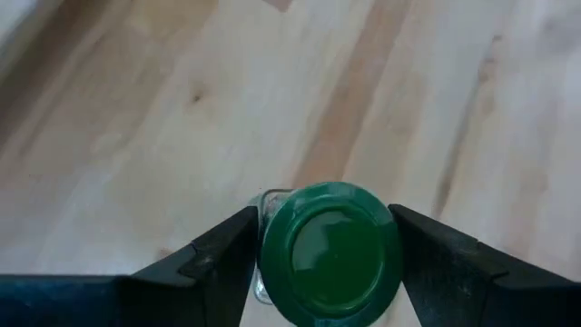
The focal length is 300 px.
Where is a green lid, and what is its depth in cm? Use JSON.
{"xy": [329, 262], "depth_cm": 8.3}
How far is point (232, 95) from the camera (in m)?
0.195
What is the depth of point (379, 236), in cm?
8.5
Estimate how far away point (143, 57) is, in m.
0.182
